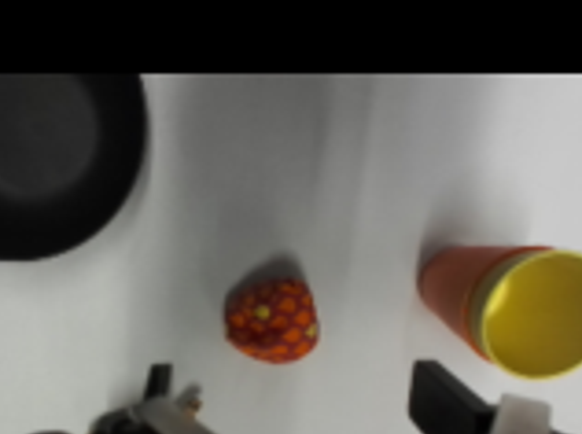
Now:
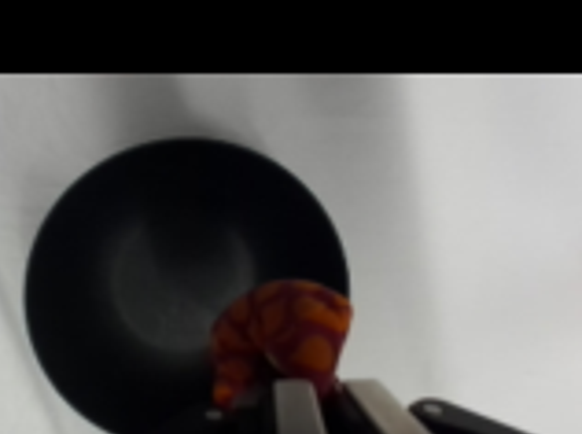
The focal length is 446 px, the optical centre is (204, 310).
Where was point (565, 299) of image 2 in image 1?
[380, 280]
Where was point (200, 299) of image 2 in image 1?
[50, 151]
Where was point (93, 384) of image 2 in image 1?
out of view
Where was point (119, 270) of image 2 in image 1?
out of view
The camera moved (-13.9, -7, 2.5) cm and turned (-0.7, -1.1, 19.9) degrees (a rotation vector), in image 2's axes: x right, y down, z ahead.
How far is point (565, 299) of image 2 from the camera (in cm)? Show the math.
Match in image 1: (380, 280)
Lens distortion: small
Without the rotation = (380, 280) rotated by (0.7, 1.1, -19.9) degrees = (368, 214)
Shift in x = 368 − 565 = -197 px
Pixels from centre = 368 − 204 = 164 px
Depth = (focal length × move right − pixels from centre × move ahead) ÷ shift = (446 × (-13.9) − 164 × 2.5) ÷ (-197) = (-6199.4 − 410) ÷ (-197) = -6609.4 ÷ (-197) = 33.6 cm
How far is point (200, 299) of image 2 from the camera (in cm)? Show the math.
Match in image 1: (50, 151)
Lens distortion: small
Without the rotation = (50, 151) rotated by (0.7, 1.1, -19.9) degrees = (13, 206)
Shift in x = 13 − 200 = -187 px
Pixels from centre = 13 − 204 = -191 px
Depth = (focal length × move right − pixels from centre × move ahead) ÷ shift = (446 × (-13.9) − (-191) × 2.5) ÷ (-187) = (-6199.4 − (-477.5)) ÷ (-187) = -5721.9 ÷ (-187) = 30.6 cm
